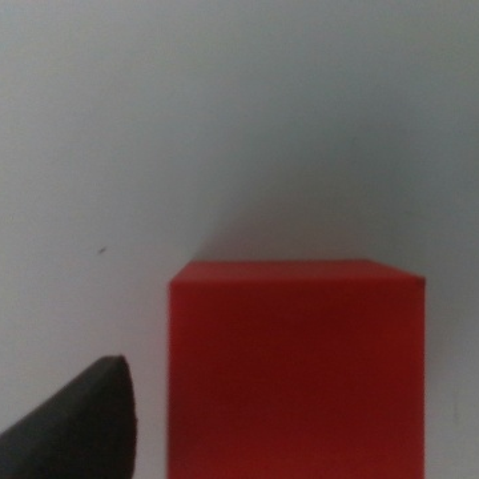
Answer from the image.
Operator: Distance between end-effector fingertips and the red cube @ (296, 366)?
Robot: about 0.8 cm
